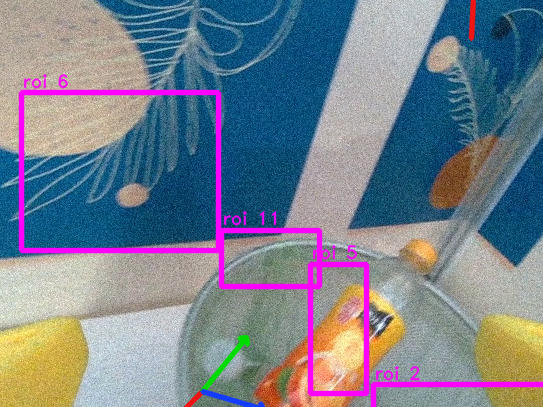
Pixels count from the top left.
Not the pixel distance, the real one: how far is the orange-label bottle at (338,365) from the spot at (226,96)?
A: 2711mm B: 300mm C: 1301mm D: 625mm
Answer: B
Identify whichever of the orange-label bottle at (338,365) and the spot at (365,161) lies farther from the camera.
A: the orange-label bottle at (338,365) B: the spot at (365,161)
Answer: B
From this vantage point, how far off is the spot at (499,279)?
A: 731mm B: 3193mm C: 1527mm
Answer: A
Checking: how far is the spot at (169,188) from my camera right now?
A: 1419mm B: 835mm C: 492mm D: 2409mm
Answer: C
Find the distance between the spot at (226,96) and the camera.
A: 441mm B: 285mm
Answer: A
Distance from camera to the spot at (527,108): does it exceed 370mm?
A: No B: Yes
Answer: B
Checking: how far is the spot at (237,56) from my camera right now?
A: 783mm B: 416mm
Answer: B
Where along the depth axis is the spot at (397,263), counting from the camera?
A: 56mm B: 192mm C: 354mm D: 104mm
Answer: C
